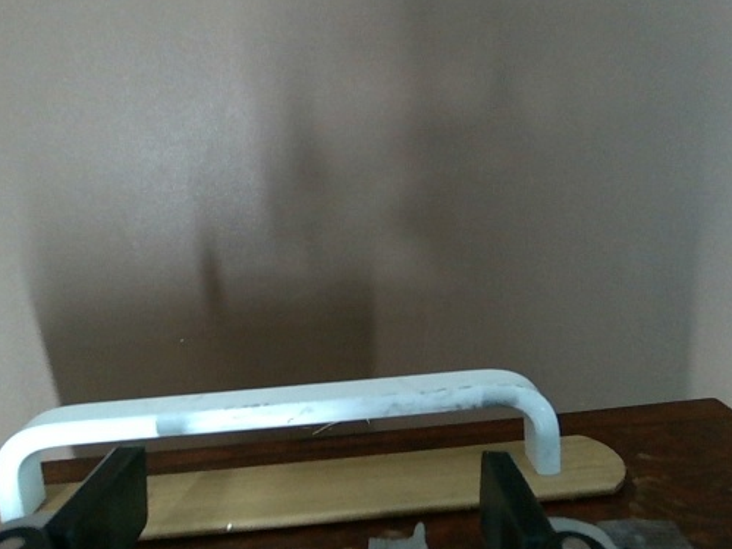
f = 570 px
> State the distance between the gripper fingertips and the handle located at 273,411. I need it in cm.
The fingertips are 1.9 centimeters from the handle located at 273,411.
